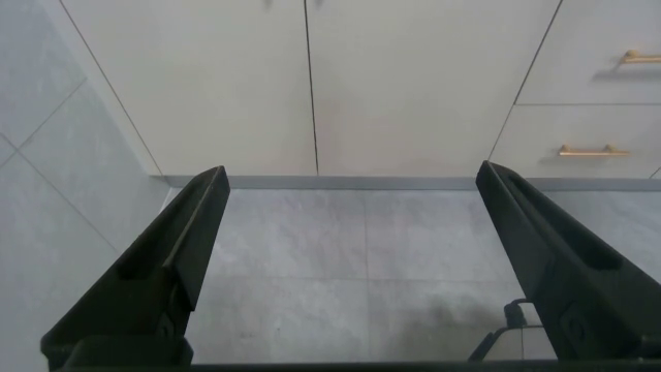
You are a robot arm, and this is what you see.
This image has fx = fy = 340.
I'm wondering how far the spot at column 315, row 107 is from the grey tiled floor @ column 360, row 257. Use m. Format: JSON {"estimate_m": 0.391}
Estimate depth: the grey tiled floor @ column 360, row 257. Use m. Format: JSON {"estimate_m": 0.858}
Estimate the camera's range to the spot at column 570, row 53. Use m. Format: JSON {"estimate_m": 0.620}
Tell me the distance from the camera to the spot at column 333, row 318. Use m. Format: JSON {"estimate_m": 0.758}
What is the depth separation between the spot at column 368, row 144 and the spot at column 335, row 178, the farther of the two, in m? Format: JSON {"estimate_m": 0.182}
What's the distance to the spot at column 24, row 252 from the camera position, in m? Format: JSON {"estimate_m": 0.528}
